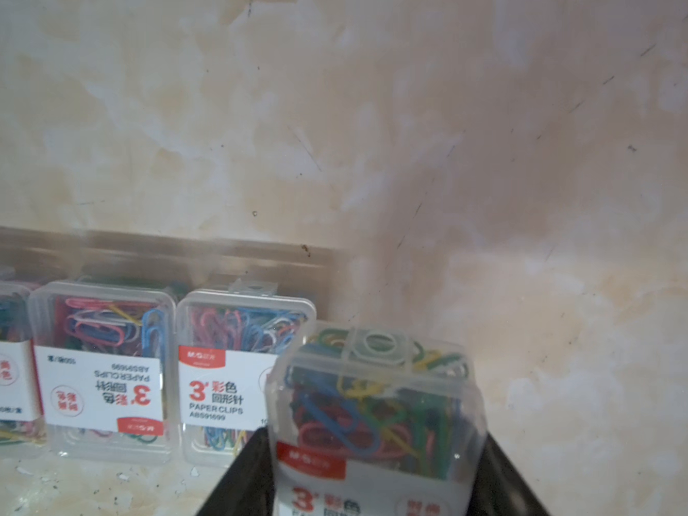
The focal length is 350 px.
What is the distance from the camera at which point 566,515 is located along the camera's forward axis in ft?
0.578

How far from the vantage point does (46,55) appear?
0.443ft

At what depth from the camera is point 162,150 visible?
5.57 inches

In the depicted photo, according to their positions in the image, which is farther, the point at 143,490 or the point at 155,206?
the point at 143,490

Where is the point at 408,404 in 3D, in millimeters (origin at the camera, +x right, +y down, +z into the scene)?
(15, 30, 77)

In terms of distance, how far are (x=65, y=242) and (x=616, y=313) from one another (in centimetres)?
24.0

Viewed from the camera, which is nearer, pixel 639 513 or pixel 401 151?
pixel 401 151

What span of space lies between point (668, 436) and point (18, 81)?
1.038 feet

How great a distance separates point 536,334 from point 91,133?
202mm

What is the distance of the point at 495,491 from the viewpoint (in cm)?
7.0

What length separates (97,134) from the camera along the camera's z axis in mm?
141

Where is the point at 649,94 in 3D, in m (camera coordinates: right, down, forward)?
(0.118, -0.059, 0.124)

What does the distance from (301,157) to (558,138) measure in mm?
102

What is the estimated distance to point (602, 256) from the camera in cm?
14.1

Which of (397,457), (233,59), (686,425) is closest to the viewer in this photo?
(397,457)

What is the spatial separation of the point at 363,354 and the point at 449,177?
0.266 feet

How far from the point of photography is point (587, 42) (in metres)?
0.121

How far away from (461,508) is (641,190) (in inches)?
5.29

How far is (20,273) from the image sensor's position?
0.159 meters

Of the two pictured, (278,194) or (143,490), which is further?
(143,490)

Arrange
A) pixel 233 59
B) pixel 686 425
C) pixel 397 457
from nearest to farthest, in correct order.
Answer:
1. pixel 397 457
2. pixel 233 59
3. pixel 686 425

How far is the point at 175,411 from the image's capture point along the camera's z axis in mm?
149

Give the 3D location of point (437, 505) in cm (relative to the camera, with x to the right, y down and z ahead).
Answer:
(2.2, 5.3, 8.0)
